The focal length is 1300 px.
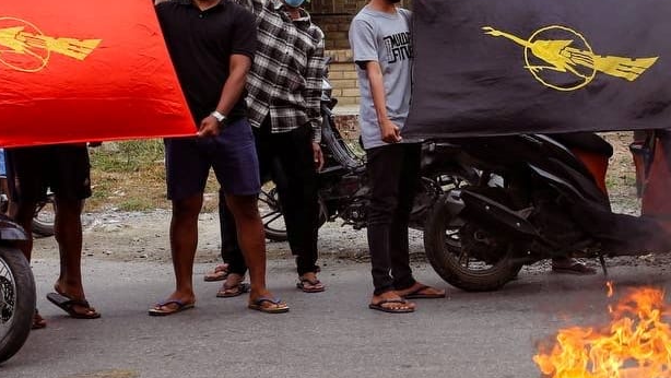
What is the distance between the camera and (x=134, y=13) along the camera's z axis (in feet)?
21.6

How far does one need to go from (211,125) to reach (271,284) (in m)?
1.58

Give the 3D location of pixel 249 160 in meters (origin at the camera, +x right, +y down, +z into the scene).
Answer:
(-0.45, -0.16, 7.03)

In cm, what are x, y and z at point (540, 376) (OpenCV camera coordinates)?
(85, 78, 538)

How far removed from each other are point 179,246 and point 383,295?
1133mm

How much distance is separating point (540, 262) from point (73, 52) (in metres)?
3.36

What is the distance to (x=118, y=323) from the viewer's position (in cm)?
700

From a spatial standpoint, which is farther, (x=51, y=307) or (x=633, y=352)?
(x=51, y=307)

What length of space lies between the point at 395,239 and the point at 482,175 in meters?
0.64

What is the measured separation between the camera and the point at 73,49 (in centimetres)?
639

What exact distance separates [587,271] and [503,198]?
3.23ft

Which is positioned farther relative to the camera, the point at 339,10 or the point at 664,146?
the point at 339,10

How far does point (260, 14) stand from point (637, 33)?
2172 mm

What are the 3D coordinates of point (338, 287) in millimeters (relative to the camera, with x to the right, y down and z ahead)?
(19, 587, 7788)

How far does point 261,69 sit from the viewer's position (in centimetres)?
745

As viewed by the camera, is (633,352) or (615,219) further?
(615,219)

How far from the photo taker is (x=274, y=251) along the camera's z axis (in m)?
9.32

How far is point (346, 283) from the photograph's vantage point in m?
7.94

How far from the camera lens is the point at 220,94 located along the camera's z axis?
6.99 metres

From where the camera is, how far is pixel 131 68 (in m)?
6.41

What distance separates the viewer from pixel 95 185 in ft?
39.9

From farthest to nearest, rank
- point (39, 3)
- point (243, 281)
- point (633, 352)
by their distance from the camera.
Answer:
point (243, 281)
point (39, 3)
point (633, 352)

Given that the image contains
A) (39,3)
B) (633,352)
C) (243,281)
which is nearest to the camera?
(633,352)
